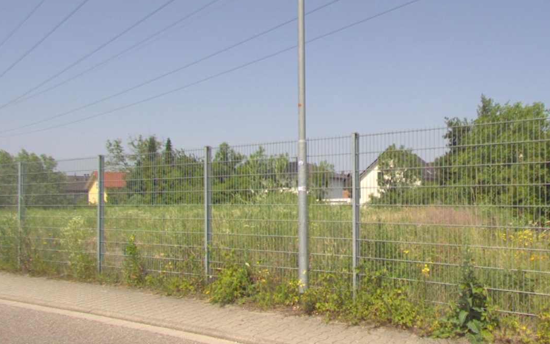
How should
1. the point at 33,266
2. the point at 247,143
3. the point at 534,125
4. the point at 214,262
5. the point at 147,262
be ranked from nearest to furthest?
the point at 247,143 < the point at 214,262 < the point at 147,262 < the point at 33,266 < the point at 534,125

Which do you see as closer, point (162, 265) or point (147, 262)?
point (162, 265)

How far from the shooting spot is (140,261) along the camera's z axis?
881 centimetres

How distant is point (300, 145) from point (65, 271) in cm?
558

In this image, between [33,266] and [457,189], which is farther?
[457,189]

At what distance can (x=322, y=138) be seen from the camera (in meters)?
6.36

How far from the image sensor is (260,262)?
7445mm

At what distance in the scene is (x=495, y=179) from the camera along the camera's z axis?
28.1m

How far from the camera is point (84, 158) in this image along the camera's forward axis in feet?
31.0

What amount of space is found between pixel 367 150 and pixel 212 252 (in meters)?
2.87

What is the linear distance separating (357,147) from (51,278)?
6.37 metres

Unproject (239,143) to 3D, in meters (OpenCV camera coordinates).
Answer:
(-0.47, -0.38, 7.29)

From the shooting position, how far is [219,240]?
818 centimetres

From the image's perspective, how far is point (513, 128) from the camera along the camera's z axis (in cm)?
2820

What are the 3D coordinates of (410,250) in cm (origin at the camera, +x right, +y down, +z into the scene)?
(154, 87, 572)

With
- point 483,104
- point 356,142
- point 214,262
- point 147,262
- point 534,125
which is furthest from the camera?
point 483,104

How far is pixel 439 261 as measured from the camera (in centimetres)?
562

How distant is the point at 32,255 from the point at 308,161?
654 cm

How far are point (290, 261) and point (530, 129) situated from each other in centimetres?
2368

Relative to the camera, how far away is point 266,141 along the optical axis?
7.04 meters

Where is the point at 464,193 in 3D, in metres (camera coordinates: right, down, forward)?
(10.75, 1.15, 28.19)

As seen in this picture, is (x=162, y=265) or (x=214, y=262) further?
(x=162, y=265)

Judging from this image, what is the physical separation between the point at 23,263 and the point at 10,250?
647 millimetres
